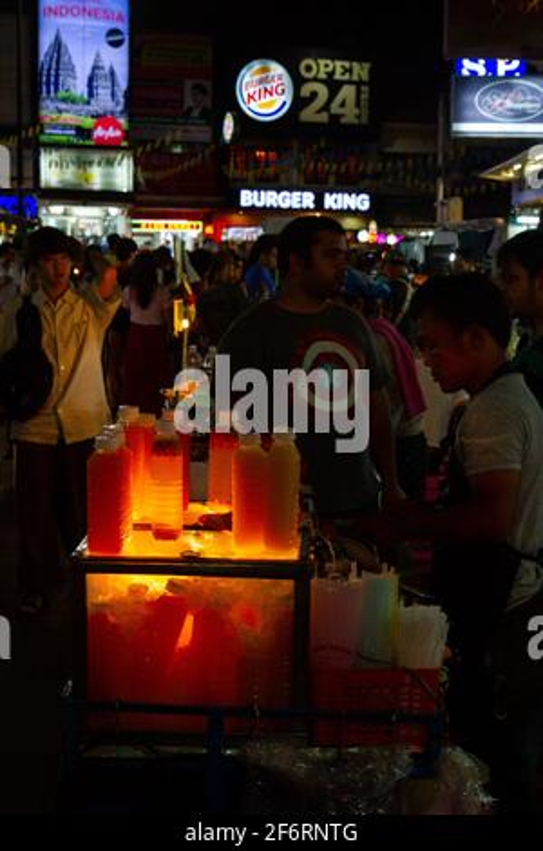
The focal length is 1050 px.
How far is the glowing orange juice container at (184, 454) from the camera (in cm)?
365.8
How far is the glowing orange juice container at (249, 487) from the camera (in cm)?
308.2
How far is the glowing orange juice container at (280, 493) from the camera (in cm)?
307.2
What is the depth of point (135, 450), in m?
3.514
